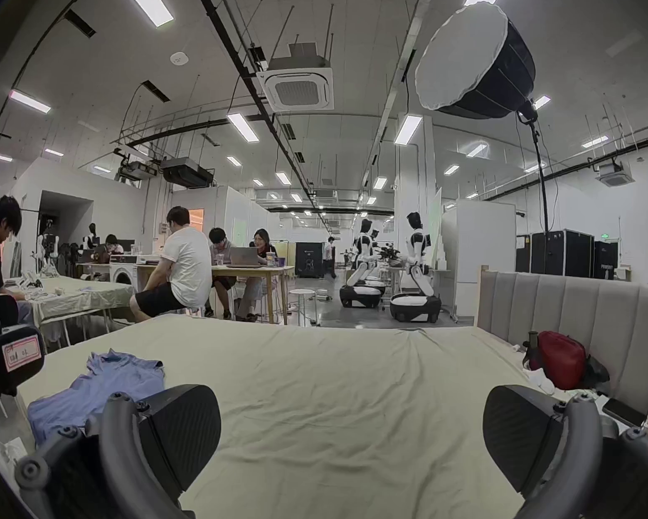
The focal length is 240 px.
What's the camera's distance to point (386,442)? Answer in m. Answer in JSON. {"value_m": 0.387}
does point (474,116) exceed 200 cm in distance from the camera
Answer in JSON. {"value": false}
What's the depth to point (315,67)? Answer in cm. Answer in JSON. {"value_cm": 241.8}
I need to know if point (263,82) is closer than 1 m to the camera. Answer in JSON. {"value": false}
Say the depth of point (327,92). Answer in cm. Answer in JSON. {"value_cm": 291.0}
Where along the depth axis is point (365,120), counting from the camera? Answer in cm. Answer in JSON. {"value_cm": 611.0}
